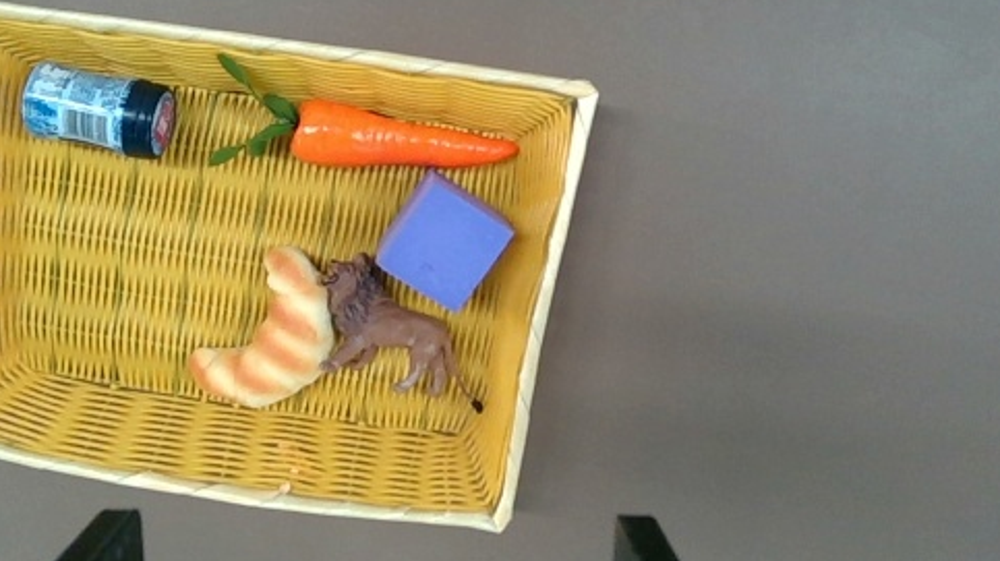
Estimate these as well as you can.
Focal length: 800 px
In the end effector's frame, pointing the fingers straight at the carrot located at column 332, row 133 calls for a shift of 5.3 cm left and 8.7 cm up.
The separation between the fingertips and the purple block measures 33.0 cm.
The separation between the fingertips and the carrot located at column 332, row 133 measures 36.5 cm.
